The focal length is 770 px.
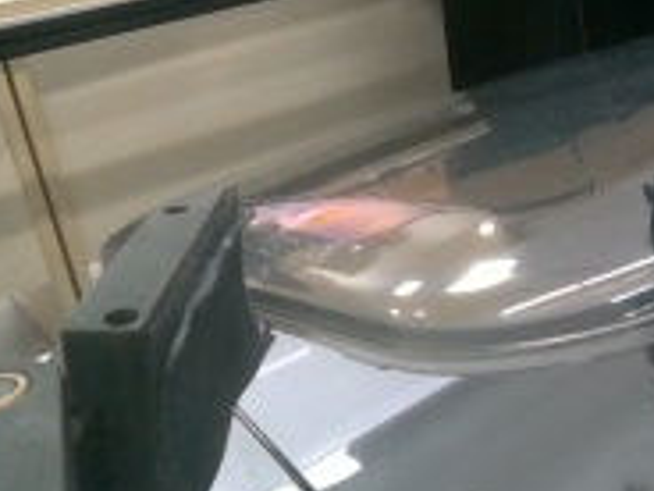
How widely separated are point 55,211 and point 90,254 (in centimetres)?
11.6

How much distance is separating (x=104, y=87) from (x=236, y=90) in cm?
25.7

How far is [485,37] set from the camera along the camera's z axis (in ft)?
4.54

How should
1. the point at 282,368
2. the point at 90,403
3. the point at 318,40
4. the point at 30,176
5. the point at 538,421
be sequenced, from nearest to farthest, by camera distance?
1. the point at 90,403
2. the point at 538,421
3. the point at 282,368
4. the point at 30,176
5. the point at 318,40

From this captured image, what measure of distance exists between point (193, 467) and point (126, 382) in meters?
0.02

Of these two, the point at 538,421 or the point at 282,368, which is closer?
the point at 538,421

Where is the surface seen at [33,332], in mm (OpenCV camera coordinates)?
(-606, 178, 1650)

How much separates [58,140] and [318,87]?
534mm

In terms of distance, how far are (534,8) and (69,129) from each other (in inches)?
34.30

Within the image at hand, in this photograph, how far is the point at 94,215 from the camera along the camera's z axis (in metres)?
1.45

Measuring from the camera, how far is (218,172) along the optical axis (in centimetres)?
156.2

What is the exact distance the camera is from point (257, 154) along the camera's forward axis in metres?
1.60

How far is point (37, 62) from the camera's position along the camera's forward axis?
131.0cm

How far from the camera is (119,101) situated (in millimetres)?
1404

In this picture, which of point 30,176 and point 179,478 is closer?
point 179,478

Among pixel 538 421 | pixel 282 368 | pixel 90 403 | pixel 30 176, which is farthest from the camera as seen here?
pixel 30 176

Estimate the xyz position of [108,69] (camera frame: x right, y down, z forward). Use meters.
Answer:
(-0.386, -0.314, 1.374)

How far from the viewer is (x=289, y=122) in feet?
5.27

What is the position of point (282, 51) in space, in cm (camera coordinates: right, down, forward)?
(-8.8, -39.2, 154.3)

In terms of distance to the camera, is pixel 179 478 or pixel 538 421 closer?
pixel 179 478

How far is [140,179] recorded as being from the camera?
1.48 m

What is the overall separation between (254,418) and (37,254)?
1.21 m

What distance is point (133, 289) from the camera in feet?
0.26
